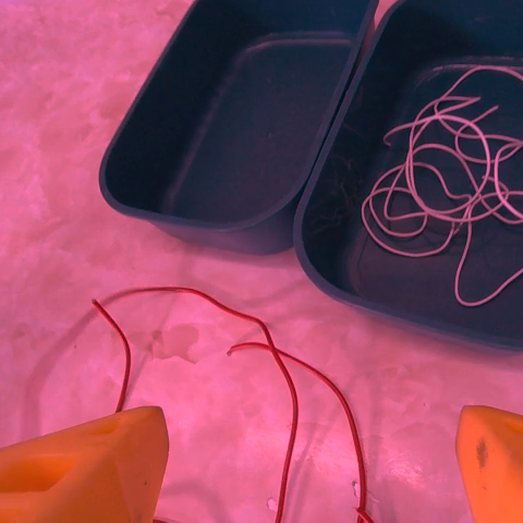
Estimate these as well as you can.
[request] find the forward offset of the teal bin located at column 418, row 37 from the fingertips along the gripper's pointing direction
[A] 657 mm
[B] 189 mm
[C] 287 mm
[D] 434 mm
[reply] C
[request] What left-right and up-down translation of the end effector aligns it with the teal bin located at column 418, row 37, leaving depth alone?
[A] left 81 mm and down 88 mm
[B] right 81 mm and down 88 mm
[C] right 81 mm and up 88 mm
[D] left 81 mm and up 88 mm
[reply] C
